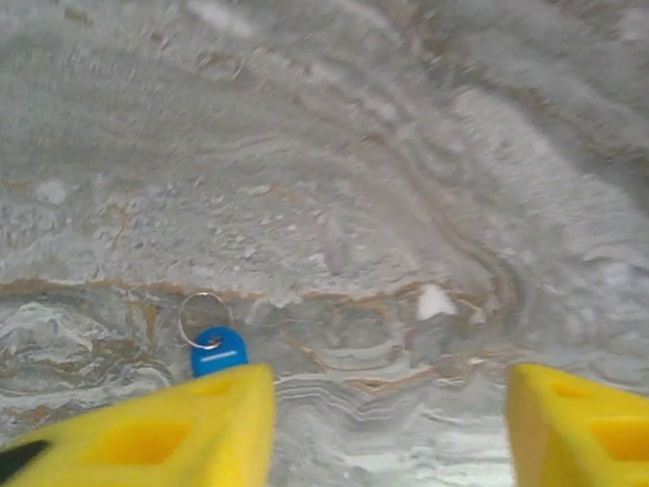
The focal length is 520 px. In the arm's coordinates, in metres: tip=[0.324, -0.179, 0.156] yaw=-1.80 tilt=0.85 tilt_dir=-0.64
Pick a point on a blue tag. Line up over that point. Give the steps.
Blue tag: pixel (228, 355)
Where the gripper would land: (250, 377)
Gap right in the picture ≈ -0.010 m
Gap up in the picture ≈ 0.009 m
Picture right, in the arm's axes = (cos(yaw), sin(yaw)) = (cos(-1.80), sin(-1.80)) = (-0.227, -0.974)
Picture up, in the arm's axes = (-sin(yaw), cos(yaw)) = (0.974, -0.227)
Move = gap right · picture right + gap up · picture up = -0.010 · (-0.227, -0.974) + 0.009 · (0.974, -0.227) = (0.011, 0.008) m
New position = tip + move = (0.324, -0.179) + (0.011, 0.008) = (0.335, -0.171) m
Length of the move = √(0.011² + 0.008²) = 0.014 m
Lined up to begin with (within 0.02 m)? 0.014 < 0.02, so yes
